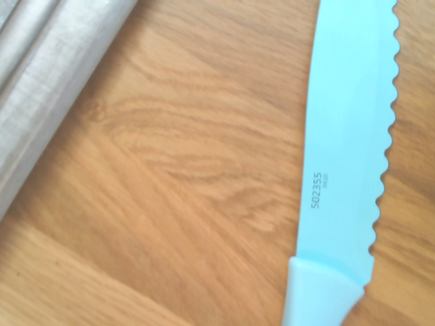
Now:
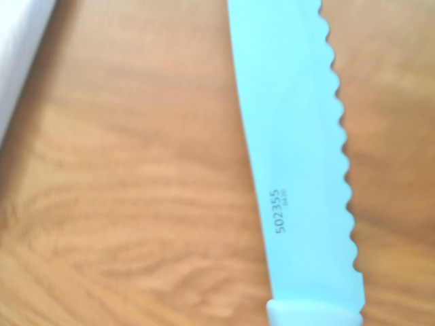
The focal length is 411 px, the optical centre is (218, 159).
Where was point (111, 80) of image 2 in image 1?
[209, 12]
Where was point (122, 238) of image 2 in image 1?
[191, 149]
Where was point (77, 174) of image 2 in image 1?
[163, 88]
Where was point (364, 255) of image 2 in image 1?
[389, 205]
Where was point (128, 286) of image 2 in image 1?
[188, 190]
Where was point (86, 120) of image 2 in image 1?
[180, 43]
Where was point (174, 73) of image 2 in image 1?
[263, 17]
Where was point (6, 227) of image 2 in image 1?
[95, 120]
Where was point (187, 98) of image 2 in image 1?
[270, 42]
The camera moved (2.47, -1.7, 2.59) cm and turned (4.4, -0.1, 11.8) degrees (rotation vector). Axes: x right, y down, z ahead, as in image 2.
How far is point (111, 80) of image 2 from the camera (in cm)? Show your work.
In image 1: (209, 12)
Lens distortion: small
Without the rotation = (209, 12) rotated by (-4.4, 0.1, -11.8) degrees = (184, 51)
Parallax in x = 184 - 111 = 73 px
Pixels from centre = 184 - 218 = -34 px
Depth = (focal length × move right - pixels from centre × move ahead) / parallax = (411 × 2.47 - (-34) × 2.59) / 73 = (1015.17 - (-88.06)) / 73 = 1103.23 / 73 = 15.1 cm
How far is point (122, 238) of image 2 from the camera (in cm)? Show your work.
In image 1: (191, 149)
Lens distortion: small
Without the rotation = (191, 149) rotated by (-4.4, 0.1, -11.8) degrees = (193, 186)
Parallax in x = 193 - 122 = 71 px
Pixels from centre = 193 - 218 = -25 px
Depth = (focal length × move right - pixels from centre × move ahead) / parallax = (411 × 2.47 - (-25) × 2.59) / 71 = (1015.17 - (-64.75)) / 71 = 1079.92 / 71 = 15.2 cm
